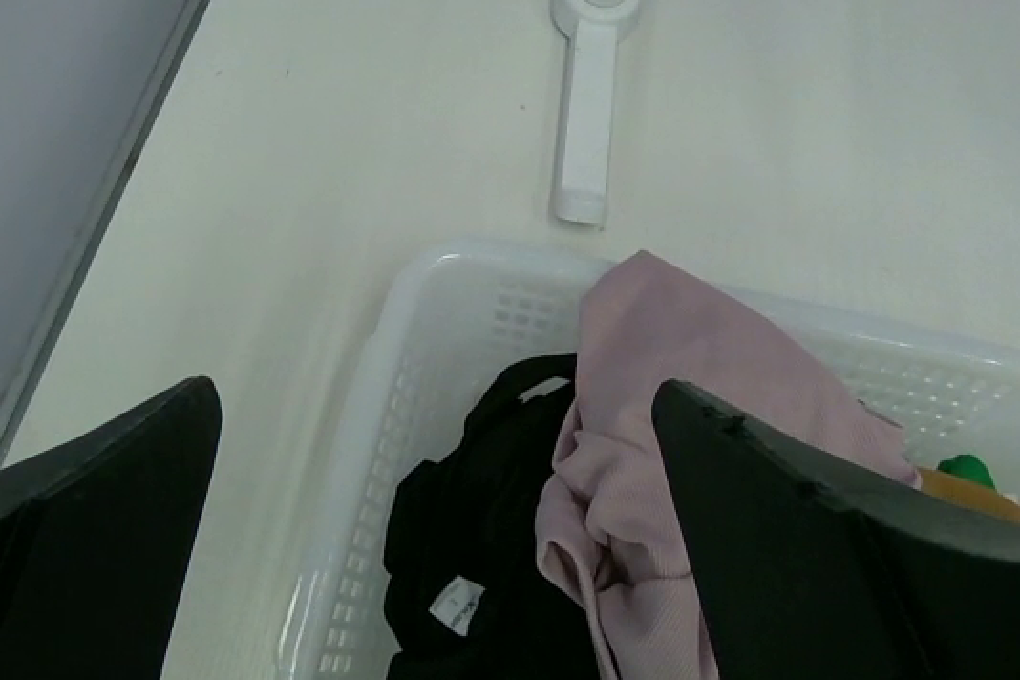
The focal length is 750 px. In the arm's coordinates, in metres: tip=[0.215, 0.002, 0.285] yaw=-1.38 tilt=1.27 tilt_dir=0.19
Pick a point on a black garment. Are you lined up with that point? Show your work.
Black garment: at (480, 509)
Spot straight below the gripper: (446, 525)
Gap right in the image ≈ 0.014 m
Gap up in the image ≈ 0.005 m
Image right, in the arm's axes = (cos(yaw), sin(yaw)) = (cos(-1.38), sin(-1.38)) = (0.190, -0.982)
Image up, in the arm's axes = (-sin(yaw), cos(yaw)) = (0.982, 0.190)
Move = gap right · image right + gap up · image up = 0.014 · (0.190, -0.982) + 0.005 · (0.982, 0.190) = (0.008, -0.013) m
Goal = tip + move = (0.215, 0.002) + (0.008, -0.013) = (0.223, -0.011) m
Distance to move = √(0.008² + (-0.013)²) = 0.015 m
Lined up (within 0.02 m)? 0.015 < 0.02, so yes
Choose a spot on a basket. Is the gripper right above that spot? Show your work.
Basket: at (396, 337)
Spot straight below the gripper: (446, 525)
Gap right in the image ≈ -0.025 m
Gap up in the image ≈ 0.081 m
Image right, in the arm's axes = (cos(yaw), sin(yaw)) = (cos(-1.38), sin(-1.38)) = (0.190, -0.982)
Image up, in the arm's axes = (-sin(yaw), cos(yaw)) = (0.982, 0.190)
Move = gap right · image right + gap up · image up = -0.025 · (0.190, -0.982) + 0.081 · (0.982, 0.190) = (0.075, 0.040) m
Goal = tip + move = (0.215, 0.002) + (0.075, 0.040) = (0.290, 0.042) m
Distance to move = √(0.075² + 0.040²) = 0.085 m
Lined up (within 0.02 m)? 0.085 ≥ 0.02, so no
